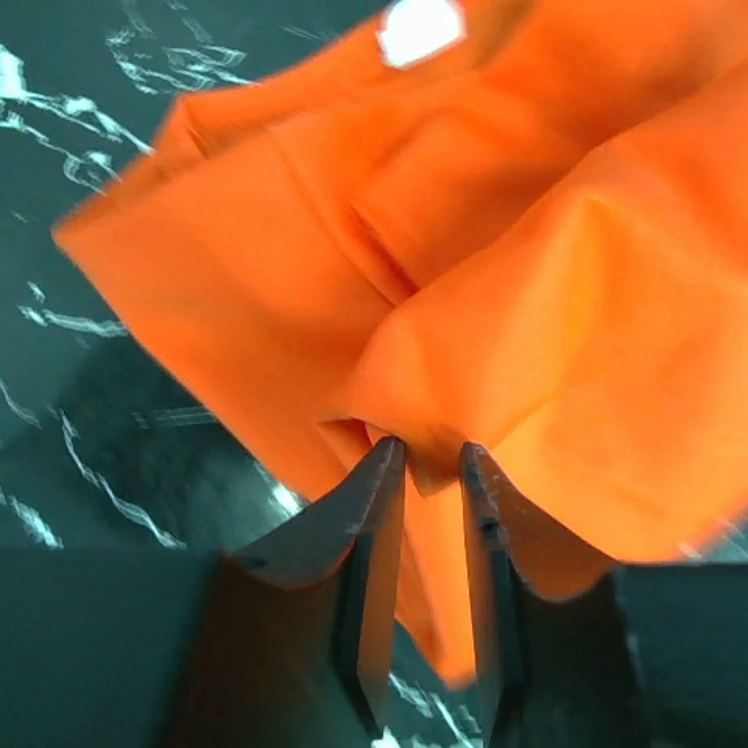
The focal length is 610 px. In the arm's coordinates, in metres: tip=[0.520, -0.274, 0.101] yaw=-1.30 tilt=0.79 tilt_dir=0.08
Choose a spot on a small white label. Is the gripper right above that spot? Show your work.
Small white label: at (418, 27)
Going straight down, the gripper lands at: (432, 458)
Gap right in the image ≈ 0.006 m (as if seen from straight overhead; perspective puts the point's pixel left of the landing spot)
Gap up in the image ≈ 0.133 m
Image right, in the arm's axes = (cos(yaw), sin(yaw)) = (cos(-1.30), sin(-1.30)) = (0.267, -0.964)
Image up, in the arm's axes = (-sin(yaw), cos(yaw)) = (0.964, 0.267)
Move = gap right × image right + gap up × image up = 0.006 × (0.267, -0.964) + 0.133 × (0.964, 0.267) = (0.130, 0.030) m
New position = tip + move = (0.520, -0.274) + (0.130, 0.030) = (0.650, -0.244) m
Length of the move = √(0.130² + 0.030²) = 0.133 m
Lined up (within 0.02 m)? 0.133 ≥ 0.02, so no
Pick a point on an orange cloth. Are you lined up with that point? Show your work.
Orange cloth: at (574, 245)
Going straight down, the gripper lands at: (432, 458)
Gap right in the image ≈ 0.039 m
Gap up in the image ≈ 0.054 m
Image right, in the arm's axes = (cos(yaw), sin(yaw)) = (cos(-1.30), sin(-1.30)) = (0.267, -0.964)
Image up, in the arm's axes = (-sin(yaw), cos(yaw)) = (0.964, 0.267)
Move = gap right × image right + gap up × image up = 0.039 × (0.267, -0.964) + 0.054 × (0.964, 0.267) = (0.062, -0.023) m
New position = tip + move = (0.520, -0.274) + (0.062, -0.023) = (0.582, -0.297) m
Length of the move = √(0.062² + (-0.023)²) = 0.066 m
Lined up (within 0.02 m)? 0.066 ≥ 0.02, so no
